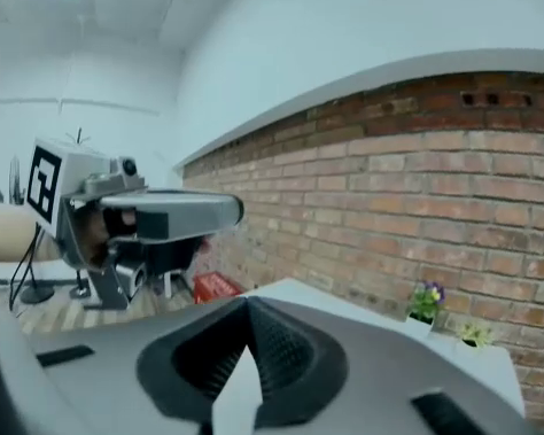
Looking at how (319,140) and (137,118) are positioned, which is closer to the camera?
(319,140)

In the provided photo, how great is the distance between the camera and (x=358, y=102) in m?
0.51

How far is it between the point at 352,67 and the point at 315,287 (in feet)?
2.48

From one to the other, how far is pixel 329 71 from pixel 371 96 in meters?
0.17

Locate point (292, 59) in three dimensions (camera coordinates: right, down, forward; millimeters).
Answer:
(98, -598, 518)

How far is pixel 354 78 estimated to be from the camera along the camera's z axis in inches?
15.83

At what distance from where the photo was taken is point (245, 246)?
3.268 feet

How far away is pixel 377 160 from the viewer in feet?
1.63

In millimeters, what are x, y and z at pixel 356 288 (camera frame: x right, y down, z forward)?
(290, 241, 554)

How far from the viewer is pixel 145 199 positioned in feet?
0.31

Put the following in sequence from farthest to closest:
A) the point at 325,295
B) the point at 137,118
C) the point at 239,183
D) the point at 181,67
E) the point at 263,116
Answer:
the point at 181,67, the point at 137,118, the point at 239,183, the point at 263,116, the point at 325,295

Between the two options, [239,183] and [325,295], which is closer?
[325,295]

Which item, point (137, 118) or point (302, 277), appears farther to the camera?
point (137, 118)

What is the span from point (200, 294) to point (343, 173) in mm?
1037

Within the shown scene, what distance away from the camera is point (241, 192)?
3.323 ft

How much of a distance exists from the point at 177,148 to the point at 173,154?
160 mm

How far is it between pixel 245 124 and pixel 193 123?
0.81 metres

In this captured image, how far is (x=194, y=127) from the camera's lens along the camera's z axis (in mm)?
1225

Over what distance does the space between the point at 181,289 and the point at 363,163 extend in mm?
2160

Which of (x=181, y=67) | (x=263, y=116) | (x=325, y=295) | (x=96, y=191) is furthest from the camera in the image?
(x=181, y=67)

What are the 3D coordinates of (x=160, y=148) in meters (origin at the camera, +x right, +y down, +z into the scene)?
(-1.376, -0.863, 1.775)

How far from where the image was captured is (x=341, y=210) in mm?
593

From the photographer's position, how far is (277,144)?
2.601 ft
